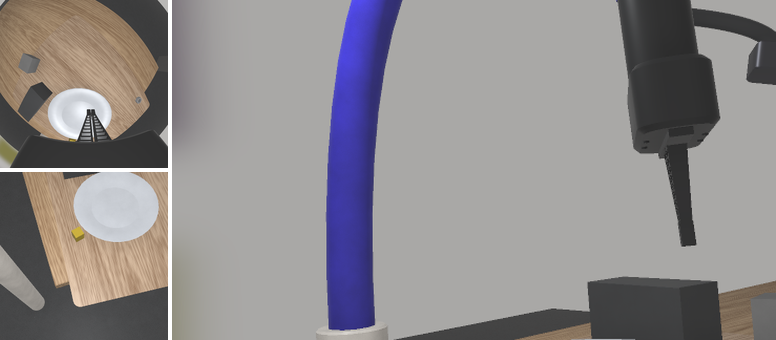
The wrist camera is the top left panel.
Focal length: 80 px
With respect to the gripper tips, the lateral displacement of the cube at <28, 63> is 17.5 centimetres left.
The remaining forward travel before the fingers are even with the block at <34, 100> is 3.6 centimetres.
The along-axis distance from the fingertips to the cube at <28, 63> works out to 6.2 centimetres.
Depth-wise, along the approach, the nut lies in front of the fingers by 12.1 centimetres.
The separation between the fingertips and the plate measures 13.7 centimetres.
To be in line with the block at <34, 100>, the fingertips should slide 15.2 centimetres left.
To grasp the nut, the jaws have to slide right.
